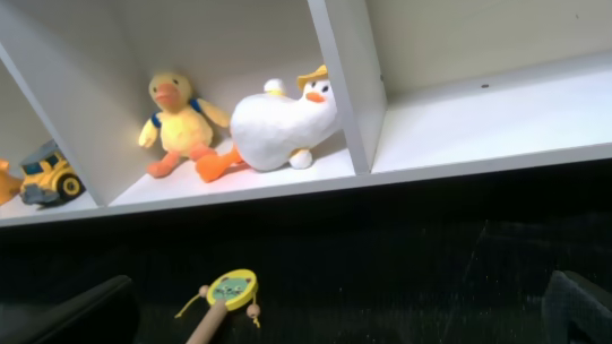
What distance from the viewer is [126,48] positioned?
497 millimetres

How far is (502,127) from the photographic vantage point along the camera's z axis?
0.32m

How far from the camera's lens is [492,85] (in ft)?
1.33

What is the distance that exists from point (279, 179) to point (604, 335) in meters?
0.30

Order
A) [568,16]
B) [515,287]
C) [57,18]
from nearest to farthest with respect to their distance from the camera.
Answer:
[515,287] → [568,16] → [57,18]

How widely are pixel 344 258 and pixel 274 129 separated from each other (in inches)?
5.59

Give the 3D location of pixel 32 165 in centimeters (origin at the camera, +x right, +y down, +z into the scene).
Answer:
(-34.2, -0.8, 46.8)

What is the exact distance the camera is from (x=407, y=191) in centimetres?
42.5

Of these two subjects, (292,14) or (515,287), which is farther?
(292,14)

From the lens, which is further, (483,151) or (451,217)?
(451,217)

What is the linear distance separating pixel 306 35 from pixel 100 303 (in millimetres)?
414

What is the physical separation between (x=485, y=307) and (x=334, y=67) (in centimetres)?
21.0

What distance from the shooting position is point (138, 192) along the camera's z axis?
1.437ft

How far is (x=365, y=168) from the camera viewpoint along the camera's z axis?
31.5 cm

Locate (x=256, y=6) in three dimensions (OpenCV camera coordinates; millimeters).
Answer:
(-59, -197, 442)

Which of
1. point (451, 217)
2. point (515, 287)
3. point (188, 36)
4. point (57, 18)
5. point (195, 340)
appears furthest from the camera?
point (188, 36)

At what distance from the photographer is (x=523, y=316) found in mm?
253

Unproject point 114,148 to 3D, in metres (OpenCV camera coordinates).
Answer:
(-0.234, -0.028, 0.459)

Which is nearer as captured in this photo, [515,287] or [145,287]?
[515,287]

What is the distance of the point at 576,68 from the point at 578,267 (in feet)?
0.73

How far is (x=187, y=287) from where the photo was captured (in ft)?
1.31

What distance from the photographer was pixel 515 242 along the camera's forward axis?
0.31m

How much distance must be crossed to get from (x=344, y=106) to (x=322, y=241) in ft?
0.53
